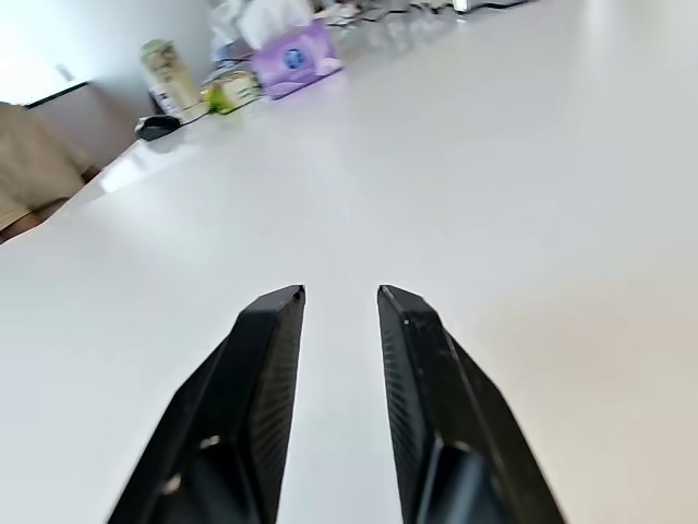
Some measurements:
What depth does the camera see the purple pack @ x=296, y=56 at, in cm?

around 48.6 centimetres

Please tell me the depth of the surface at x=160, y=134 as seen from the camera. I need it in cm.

around 73.6 centimetres

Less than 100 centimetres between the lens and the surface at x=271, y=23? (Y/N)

Y

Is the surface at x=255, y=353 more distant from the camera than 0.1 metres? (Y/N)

N

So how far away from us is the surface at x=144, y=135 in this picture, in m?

around 0.739 metres

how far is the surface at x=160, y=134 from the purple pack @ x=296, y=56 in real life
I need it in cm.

around 42.3 centimetres

